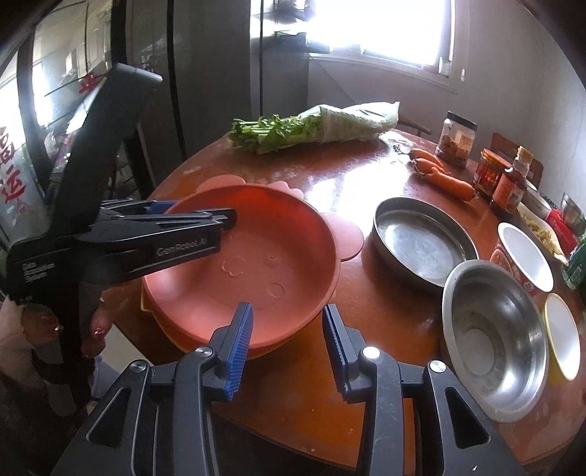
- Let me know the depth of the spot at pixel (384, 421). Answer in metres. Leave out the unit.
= 0.044
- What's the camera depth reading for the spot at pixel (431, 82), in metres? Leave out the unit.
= 0.838
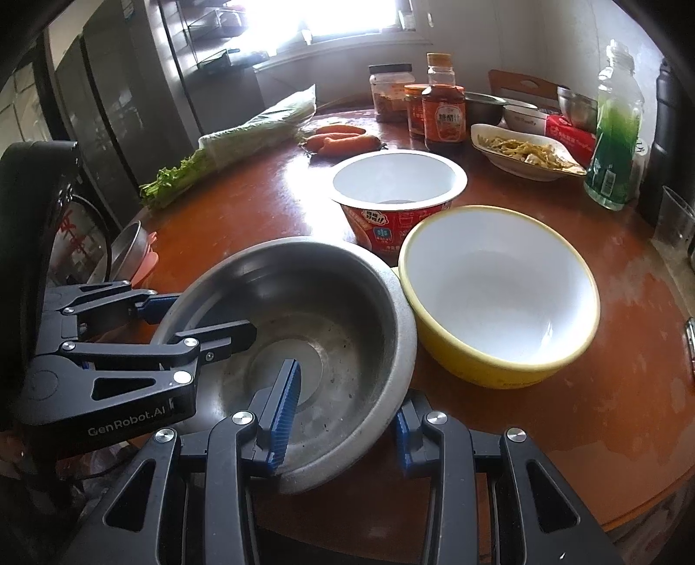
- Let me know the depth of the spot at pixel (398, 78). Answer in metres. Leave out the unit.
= 0.402
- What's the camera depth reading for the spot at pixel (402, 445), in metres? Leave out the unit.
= 0.076
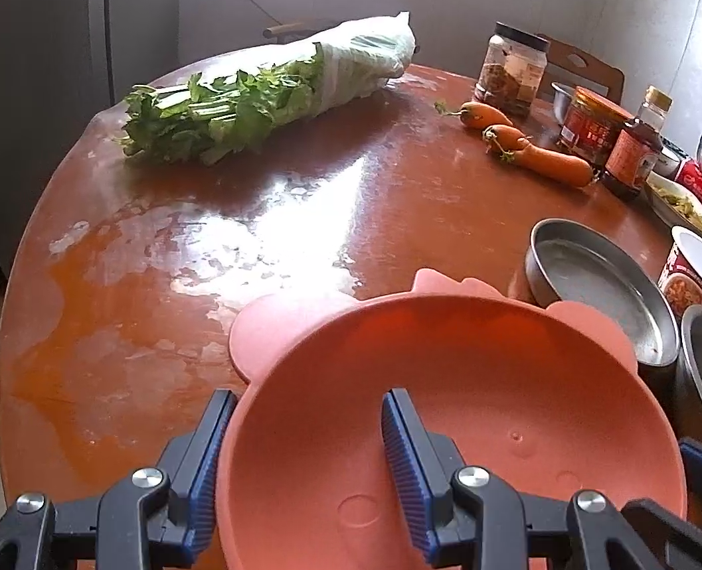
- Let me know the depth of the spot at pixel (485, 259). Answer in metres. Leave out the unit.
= 0.265
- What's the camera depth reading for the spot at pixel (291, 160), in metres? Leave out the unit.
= 0.308
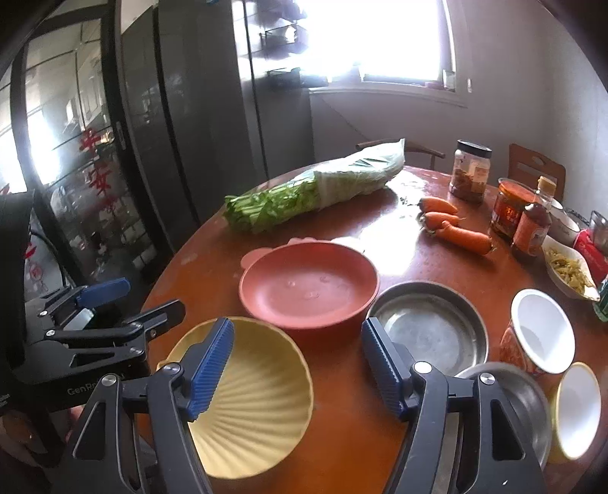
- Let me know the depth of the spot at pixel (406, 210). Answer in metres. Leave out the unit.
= 0.419
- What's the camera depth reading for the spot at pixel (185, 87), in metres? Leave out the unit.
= 0.733
